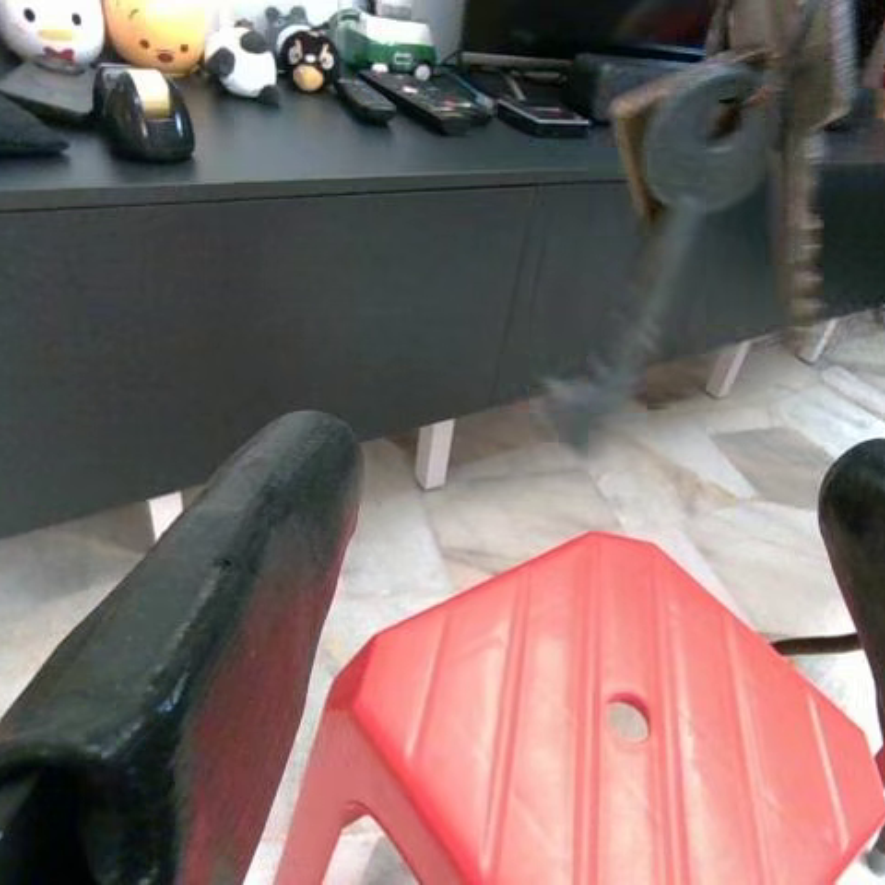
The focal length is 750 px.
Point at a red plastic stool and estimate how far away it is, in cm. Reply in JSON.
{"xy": [474, 732], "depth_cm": 43.4}
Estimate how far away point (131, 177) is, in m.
0.638
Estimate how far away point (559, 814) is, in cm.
40.4
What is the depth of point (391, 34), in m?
1.043
